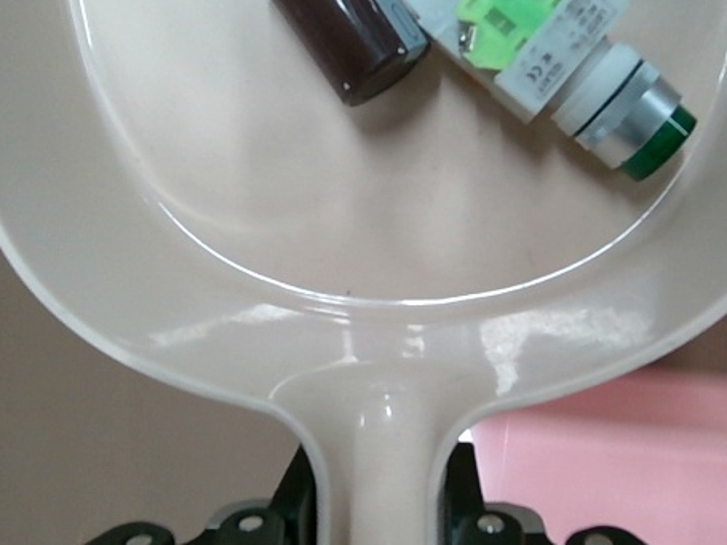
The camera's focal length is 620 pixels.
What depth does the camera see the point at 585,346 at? 0.150 metres from the camera.
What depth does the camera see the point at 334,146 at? 0.201 metres from the camera.
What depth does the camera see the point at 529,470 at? 0.362 metres from the camera.
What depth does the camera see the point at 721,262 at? 0.144 metres from the camera.
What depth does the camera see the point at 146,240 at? 0.195 metres from the camera.
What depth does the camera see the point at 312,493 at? 0.139 metres from the camera.
